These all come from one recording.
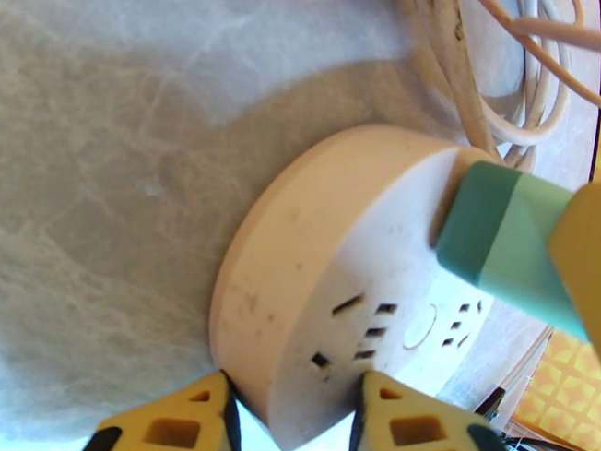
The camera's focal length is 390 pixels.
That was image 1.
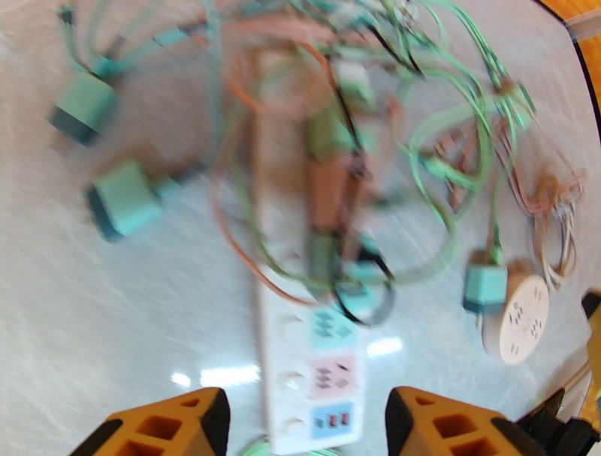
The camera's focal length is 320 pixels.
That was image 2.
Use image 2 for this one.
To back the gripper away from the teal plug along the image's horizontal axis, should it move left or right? Right.
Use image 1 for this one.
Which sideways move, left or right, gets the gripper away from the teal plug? Left.
